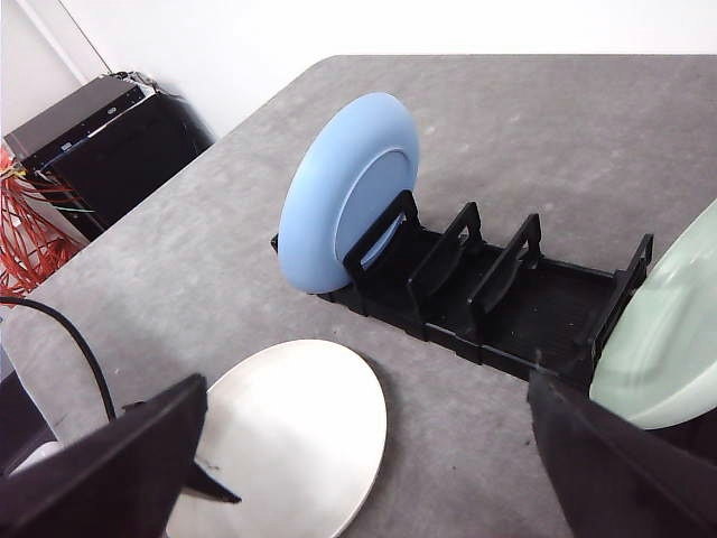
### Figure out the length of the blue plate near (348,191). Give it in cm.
Best guess, 18.6 centimeters.

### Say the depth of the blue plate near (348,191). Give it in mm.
It's roughly 420 millimeters from the lens.

